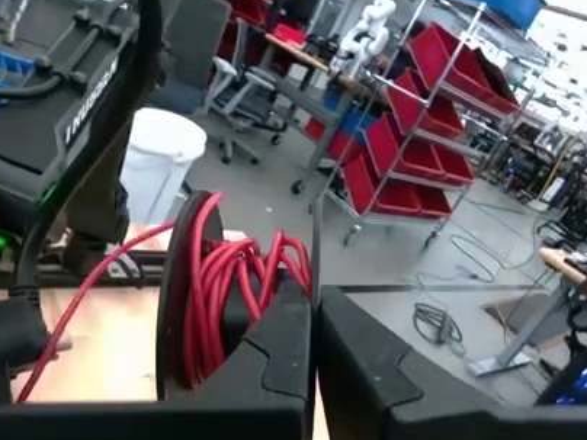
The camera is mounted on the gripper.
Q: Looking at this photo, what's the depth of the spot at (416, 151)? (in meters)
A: Its depth is about 3.510m.
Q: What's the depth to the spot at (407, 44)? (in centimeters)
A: Estimated at 335.8cm.
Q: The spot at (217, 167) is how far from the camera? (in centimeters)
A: Estimated at 359.5cm.
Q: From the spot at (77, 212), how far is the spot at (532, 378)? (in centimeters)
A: Just about 297.1cm.
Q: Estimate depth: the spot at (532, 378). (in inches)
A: 112.0in from the camera.
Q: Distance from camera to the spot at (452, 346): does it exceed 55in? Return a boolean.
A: true
